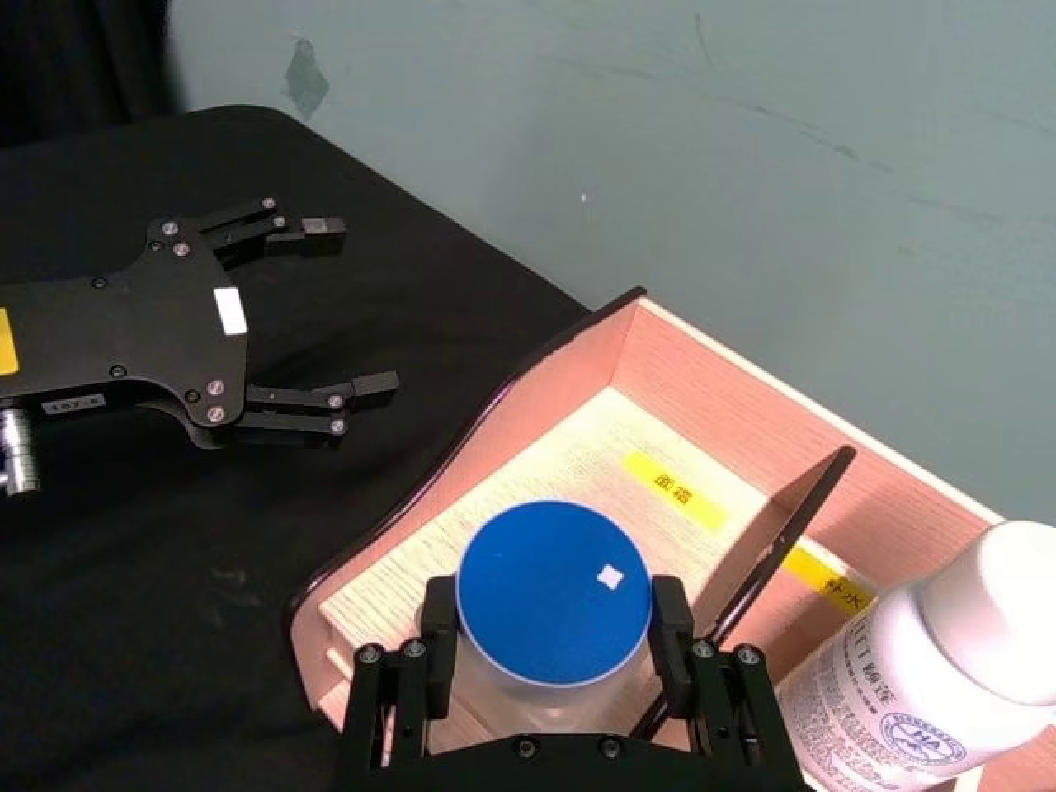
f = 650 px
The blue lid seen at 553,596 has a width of 5 cm.
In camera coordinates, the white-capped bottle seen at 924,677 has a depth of 16 cm.
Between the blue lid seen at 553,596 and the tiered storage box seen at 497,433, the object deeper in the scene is the tiered storage box.
